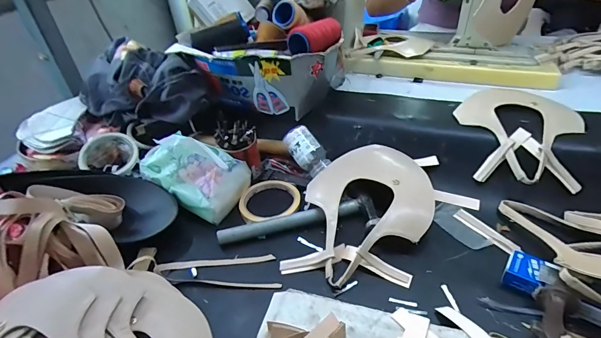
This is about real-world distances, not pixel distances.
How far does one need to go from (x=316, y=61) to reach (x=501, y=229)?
1.204ft

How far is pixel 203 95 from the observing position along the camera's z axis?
612mm

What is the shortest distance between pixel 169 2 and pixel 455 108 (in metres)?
1.912

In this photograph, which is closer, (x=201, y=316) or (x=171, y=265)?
(x=201, y=316)

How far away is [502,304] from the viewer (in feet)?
1.317

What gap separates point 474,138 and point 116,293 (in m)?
0.524

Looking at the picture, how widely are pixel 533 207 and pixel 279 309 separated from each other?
371 millimetres

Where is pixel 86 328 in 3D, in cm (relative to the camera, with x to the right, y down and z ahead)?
(-20.9, 15.6, 34.8)

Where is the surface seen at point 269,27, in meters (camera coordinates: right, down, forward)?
(-0.054, -0.246, 0.622)

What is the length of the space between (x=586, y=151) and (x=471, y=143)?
14.5cm

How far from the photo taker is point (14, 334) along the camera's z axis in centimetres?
34.8

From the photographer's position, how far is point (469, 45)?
29.12 inches

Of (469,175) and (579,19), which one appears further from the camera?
(579,19)

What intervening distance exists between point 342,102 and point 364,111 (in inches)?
1.99

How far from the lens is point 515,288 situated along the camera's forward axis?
412 mm

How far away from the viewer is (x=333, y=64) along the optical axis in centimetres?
63.0

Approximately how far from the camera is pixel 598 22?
1.707m

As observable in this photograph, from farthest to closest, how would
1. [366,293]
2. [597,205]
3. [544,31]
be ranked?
[544,31], [597,205], [366,293]

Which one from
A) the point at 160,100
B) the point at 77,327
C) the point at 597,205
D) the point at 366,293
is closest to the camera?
the point at 77,327

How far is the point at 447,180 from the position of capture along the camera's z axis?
0.543m

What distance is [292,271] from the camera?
18.13 inches

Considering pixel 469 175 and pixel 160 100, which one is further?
pixel 160 100

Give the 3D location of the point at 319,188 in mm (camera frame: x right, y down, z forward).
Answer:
(28, 29, 536)
